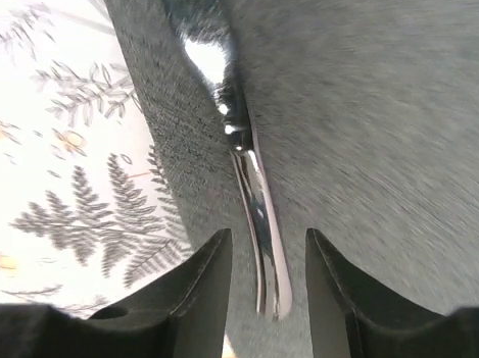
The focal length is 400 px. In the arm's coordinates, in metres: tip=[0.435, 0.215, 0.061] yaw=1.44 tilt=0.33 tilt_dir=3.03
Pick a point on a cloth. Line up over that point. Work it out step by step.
Cloth: at (61, 212)
Spot straight below the gripper: (269, 191)
Error right in the image ≈ -0.098 m
Error up in the image ≈ -0.014 m
Image right, in the arm's axes = (cos(yaw), sin(yaw)) = (cos(1.44), sin(1.44)) = (0.130, 0.991)
Image up, in the arm's axes = (-sin(yaw), cos(yaw)) = (-0.991, 0.130)
Move = error right * image right + error up * image up = -0.098 * (0.130, 0.991) + (-0.014) * (-0.991, 0.130) = (0.001, -0.099) m
New position = tip + move = (0.435, 0.215) + (0.001, -0.099) = (0.436, 0.116) m
Distance to move = sqrt(0.001^2 + (-0.099)^2) = 0.099 m
Lined up already (within 0.02 m)? 0.099 >= 0.02, so no
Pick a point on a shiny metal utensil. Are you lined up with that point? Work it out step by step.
Shiny metal utensil: at (197, 20)
Spot straight below the gripper: (269, 191)
Error right in the image ≈ -0.025 m
Error up in the image ≈ 0.071 m
Image right, in the arm's axes = (cos(yaw), sin(yaw)) = (cos(1.44), sin(1.44)) = (0.130, 0.991)
Image up, in the arm's axes = (-sin(yaw), cos(yaw)) = (-0.991, 0.130)
Move = error right * image right + error up * image up = -0.025 * (0.130, 0.991) + 0.071 * (-0.991, 0.130) = (-0.074, -0.016) m
New position = tip + move = (0.435, 0.215) + (-0.074, -0.016) = (0.361, 0.199) m
Distance to move = sqrt((-0.074)^2 + (-0.016)^2) = 0.076 m
Lined up (within 0.02 m)? 0.076 >= 0.02, so no
